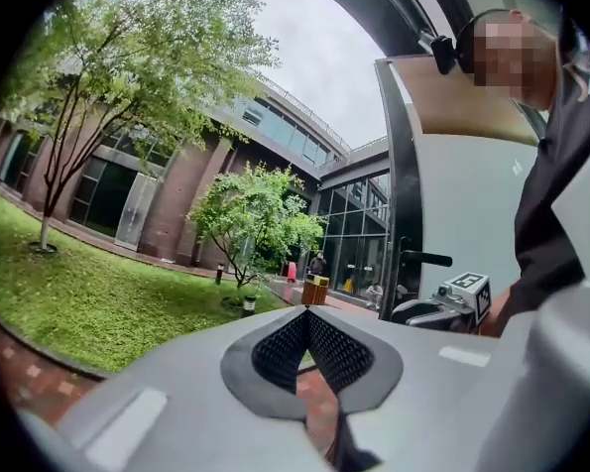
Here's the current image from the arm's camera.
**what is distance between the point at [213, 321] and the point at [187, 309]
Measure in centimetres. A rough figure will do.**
46 cm.

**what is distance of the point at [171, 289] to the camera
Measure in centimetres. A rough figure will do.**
222 cm.

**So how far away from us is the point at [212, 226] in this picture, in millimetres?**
2327 mm.

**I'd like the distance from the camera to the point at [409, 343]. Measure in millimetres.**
49 mm.

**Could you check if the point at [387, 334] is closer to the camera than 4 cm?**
No.

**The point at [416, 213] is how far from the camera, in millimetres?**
347 mm.

